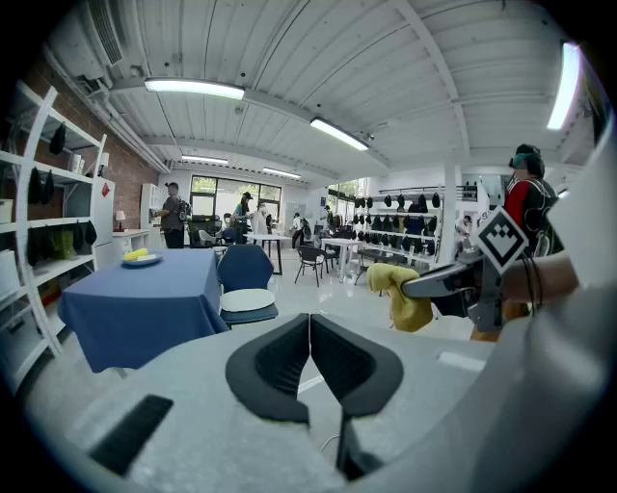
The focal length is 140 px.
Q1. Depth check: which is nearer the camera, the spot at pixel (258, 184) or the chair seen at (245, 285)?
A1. chair seen at (245, 285)

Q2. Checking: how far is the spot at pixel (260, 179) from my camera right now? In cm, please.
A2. 504.1

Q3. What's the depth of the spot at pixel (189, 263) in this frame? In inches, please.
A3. 25.6

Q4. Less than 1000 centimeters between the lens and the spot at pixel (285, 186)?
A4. Yes.

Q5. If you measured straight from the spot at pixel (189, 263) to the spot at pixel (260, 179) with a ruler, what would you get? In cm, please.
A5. 518.9

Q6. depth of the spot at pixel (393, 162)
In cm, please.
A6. 323.1

